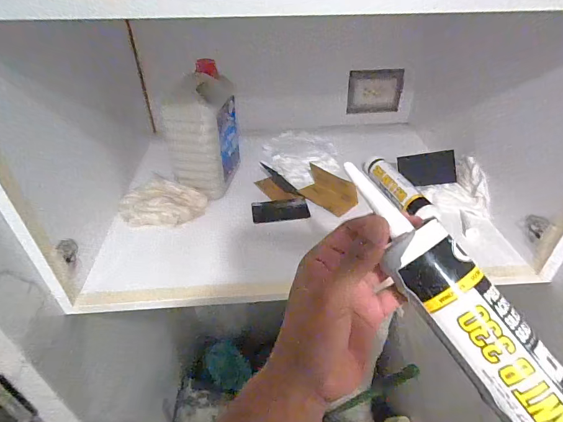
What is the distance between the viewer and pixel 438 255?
0.237 meters

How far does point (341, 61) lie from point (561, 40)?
0.538 meters

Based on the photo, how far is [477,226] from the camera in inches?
25.76

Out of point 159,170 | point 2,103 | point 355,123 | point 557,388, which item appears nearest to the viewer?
point 557,388

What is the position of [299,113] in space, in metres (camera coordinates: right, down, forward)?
(0.053, -0.284, 1.033)

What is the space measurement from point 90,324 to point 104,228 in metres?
0.176

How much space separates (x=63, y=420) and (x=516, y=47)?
99.5 centimetres

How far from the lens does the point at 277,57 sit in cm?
95.0

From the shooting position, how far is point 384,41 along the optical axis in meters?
0.939

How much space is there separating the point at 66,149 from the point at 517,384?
63.8cm

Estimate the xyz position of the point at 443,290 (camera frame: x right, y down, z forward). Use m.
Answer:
(0.106, 0.052, 0.232)

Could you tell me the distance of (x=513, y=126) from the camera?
2.075ft

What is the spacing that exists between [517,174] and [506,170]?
0.028 m

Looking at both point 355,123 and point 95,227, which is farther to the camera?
point 355,123

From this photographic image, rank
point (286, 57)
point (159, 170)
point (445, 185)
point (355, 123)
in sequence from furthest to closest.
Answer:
point (355, 123) > point (286, 57) > point (159, 170) > point (445, 185)

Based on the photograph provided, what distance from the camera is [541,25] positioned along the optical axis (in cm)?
54.9

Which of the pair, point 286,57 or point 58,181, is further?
point 286,57

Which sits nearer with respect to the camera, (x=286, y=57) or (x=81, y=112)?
(x=81, y=112)

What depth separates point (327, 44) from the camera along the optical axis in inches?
37.32

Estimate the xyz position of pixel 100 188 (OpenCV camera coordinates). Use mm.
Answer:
(-344, -42, 672)

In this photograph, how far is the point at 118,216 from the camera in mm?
719

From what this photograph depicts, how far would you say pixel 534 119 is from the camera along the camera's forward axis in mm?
589

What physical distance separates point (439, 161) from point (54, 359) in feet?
2.627
